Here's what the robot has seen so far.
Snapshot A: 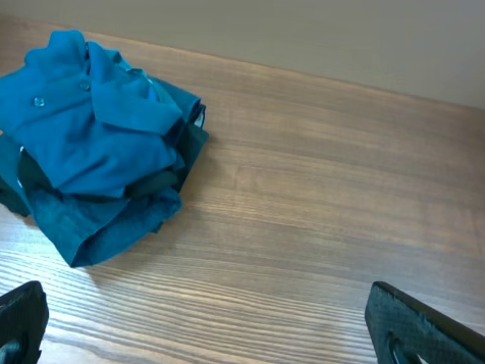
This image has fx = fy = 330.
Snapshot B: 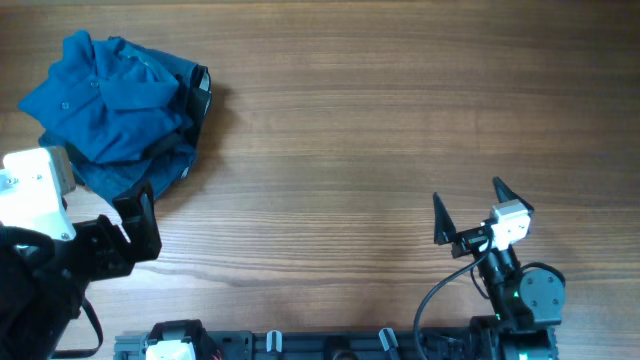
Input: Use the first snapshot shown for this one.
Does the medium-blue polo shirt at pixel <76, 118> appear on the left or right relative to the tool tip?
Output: left
